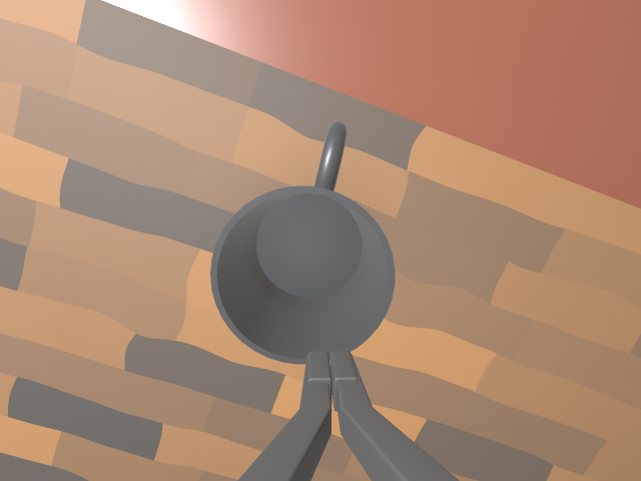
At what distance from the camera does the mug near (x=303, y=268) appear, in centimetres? 21.3 cm from the camera.
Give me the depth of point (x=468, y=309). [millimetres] The depth is 223 mm.
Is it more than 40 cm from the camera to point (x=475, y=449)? no
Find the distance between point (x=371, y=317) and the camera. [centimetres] The camera is 14.0 cm from point (x=371, y=317).
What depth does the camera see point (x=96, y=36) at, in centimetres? 19.1 cm or so.
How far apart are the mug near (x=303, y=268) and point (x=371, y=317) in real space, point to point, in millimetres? approx 83 mm
